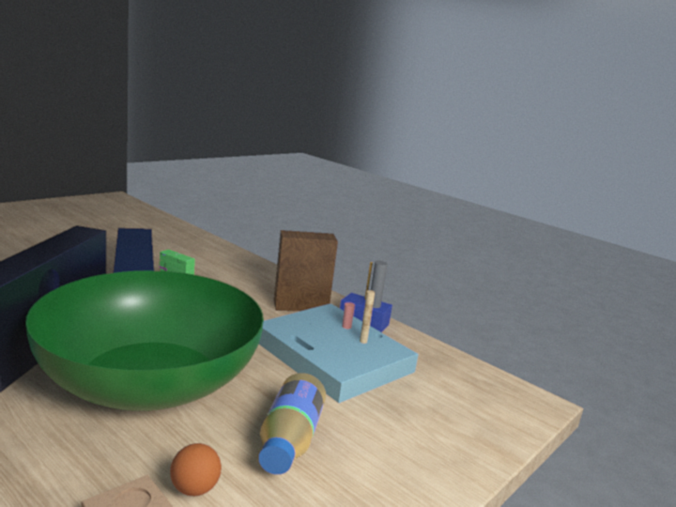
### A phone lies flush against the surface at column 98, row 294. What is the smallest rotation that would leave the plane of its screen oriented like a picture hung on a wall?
Roughly 15°.

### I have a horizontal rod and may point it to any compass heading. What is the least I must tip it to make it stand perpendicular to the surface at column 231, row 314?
Roughly 25°.

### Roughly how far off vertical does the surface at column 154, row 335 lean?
Roughly 55°.

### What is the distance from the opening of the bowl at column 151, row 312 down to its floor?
Roughly 75 mm.

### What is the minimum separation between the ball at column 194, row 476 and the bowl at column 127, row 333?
Roughly 57 mm.

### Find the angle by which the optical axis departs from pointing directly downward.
Roughly 71°.

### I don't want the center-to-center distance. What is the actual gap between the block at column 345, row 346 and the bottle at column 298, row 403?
Roughly 34 mm.

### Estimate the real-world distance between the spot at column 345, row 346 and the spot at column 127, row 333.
Roughly 267 mm.

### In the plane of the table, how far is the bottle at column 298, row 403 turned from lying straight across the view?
Roughly 80°.

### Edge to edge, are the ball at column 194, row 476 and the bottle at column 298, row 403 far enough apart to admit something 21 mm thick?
Yes.

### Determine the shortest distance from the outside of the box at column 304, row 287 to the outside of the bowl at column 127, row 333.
Roughly 124 mm.

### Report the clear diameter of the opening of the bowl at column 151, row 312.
Roughly 238 mm.

